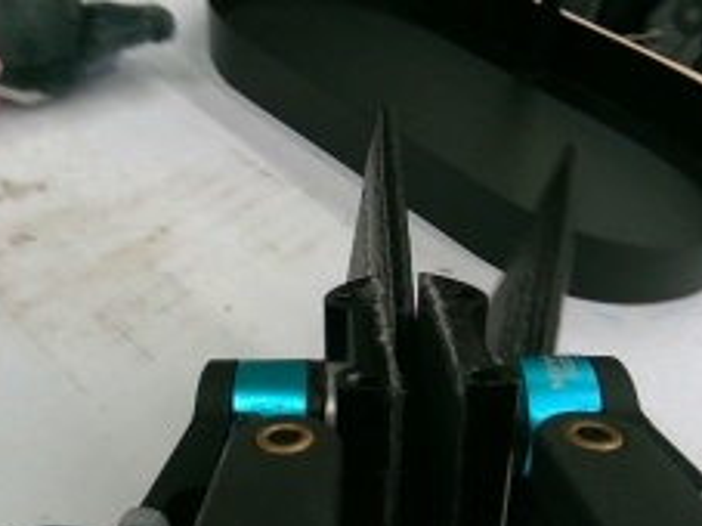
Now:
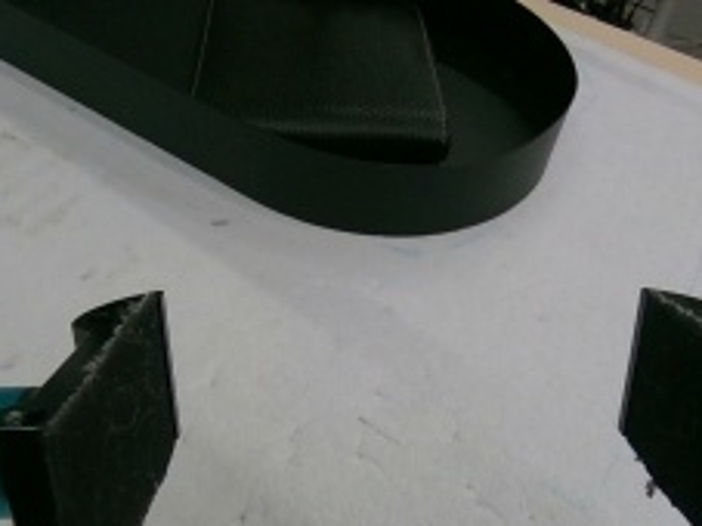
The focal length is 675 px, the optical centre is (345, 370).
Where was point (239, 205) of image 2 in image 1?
[461, 257]
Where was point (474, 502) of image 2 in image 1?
out of view
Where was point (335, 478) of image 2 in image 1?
hidden
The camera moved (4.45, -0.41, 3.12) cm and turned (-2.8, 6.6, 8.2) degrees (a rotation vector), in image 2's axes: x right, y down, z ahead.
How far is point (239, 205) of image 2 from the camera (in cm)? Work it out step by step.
Same point in image 1: (461, 257)
Lens distortion: small
Corrected for the turn = (461, 257) rotated by (2.8, -6.6, -8.2) degrees = (364, 214)
Shift in x = 364 - 239 = 125 px
Pixels from centre = 364 - 345 = 19 px
Depth = (focal length * move right - pixels from centre * move ahead) / shift = (675 * 4.45 - 19 * 3.12) / 125 = (3003.75 - 59.28) / 125 = 2944.47 / 125 = 23.6 cm
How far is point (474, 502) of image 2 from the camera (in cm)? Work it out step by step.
Same point in image 1: out of view, so can't triangulate
Depth ~ 17.5 cm
